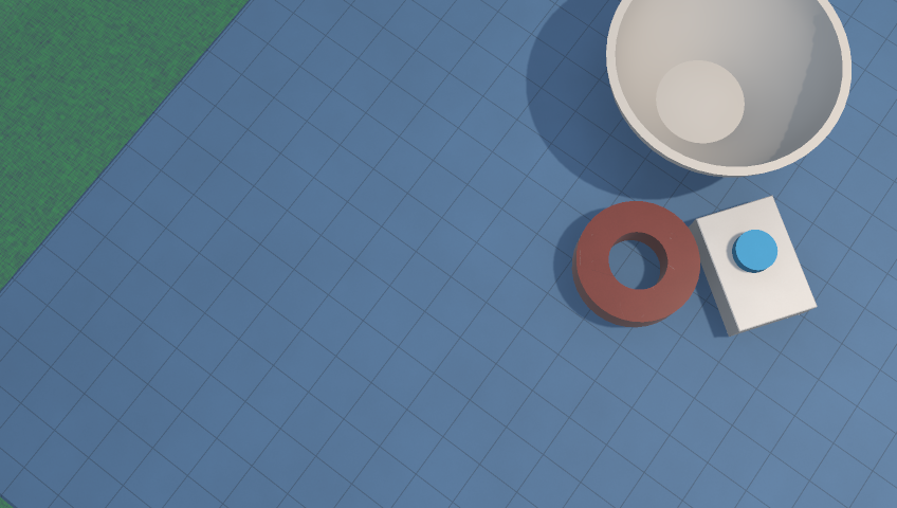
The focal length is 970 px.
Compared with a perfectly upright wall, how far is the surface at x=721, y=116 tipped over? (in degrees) 90
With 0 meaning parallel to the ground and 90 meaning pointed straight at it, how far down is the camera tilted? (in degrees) 77
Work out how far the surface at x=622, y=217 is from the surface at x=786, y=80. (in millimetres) 120
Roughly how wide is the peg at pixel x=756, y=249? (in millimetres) 22
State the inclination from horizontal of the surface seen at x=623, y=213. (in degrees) 0
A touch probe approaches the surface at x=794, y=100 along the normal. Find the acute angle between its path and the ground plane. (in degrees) 32
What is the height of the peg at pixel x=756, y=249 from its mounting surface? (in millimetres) 7
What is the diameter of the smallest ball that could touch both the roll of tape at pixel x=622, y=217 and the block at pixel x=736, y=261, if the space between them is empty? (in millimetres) 4
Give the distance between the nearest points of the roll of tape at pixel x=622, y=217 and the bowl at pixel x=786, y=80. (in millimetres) 26
